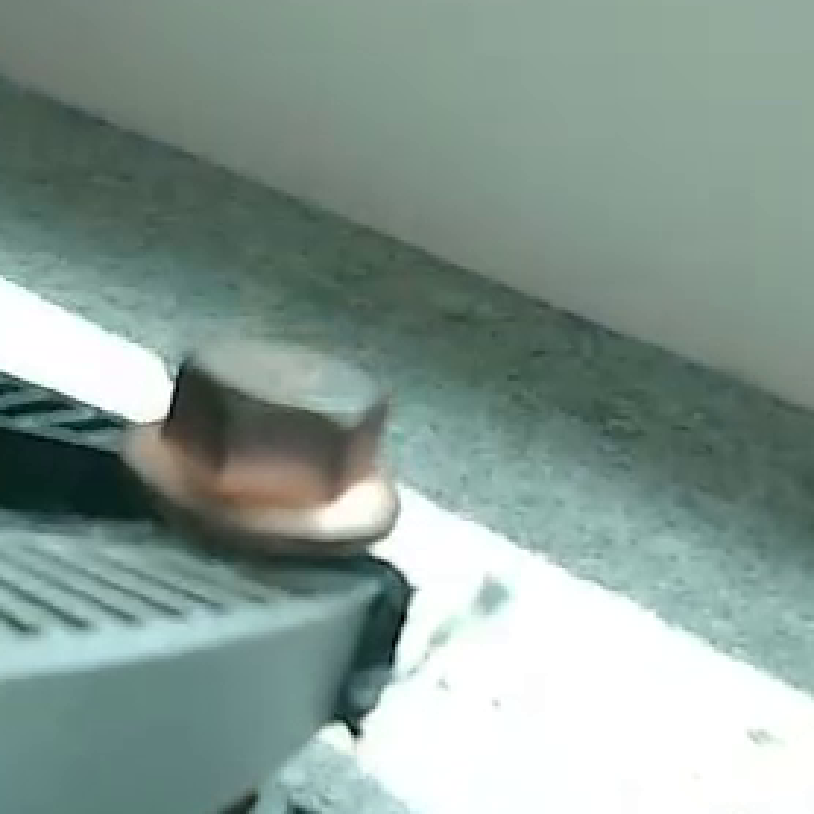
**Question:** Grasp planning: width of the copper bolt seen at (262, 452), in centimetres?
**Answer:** Approx. 1.9 cm

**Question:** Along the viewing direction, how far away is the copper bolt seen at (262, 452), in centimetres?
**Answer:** Approx. 9.6 cm

